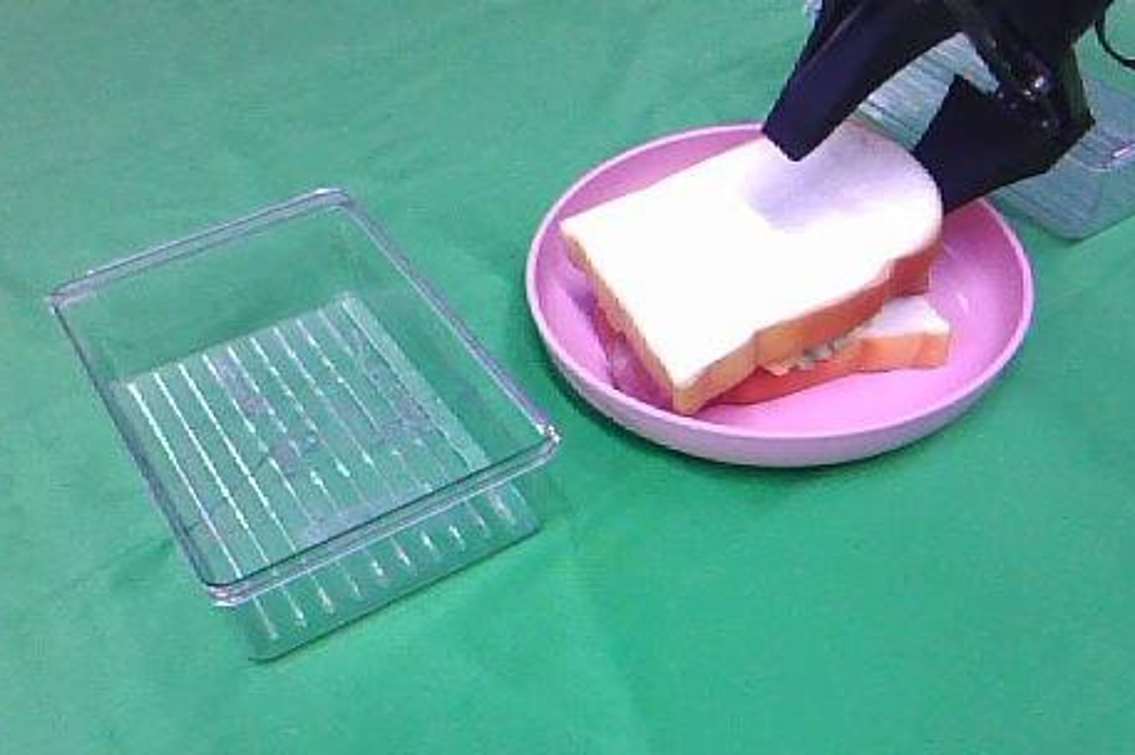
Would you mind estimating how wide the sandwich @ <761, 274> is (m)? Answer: About 0.140m, judging by the image.
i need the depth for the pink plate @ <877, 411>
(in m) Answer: 0.499m, roughly.
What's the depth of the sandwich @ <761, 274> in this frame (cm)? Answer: Looks like 49.1cm.
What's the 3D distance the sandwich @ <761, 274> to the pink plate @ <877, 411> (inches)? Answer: Estimated: 2.9in.
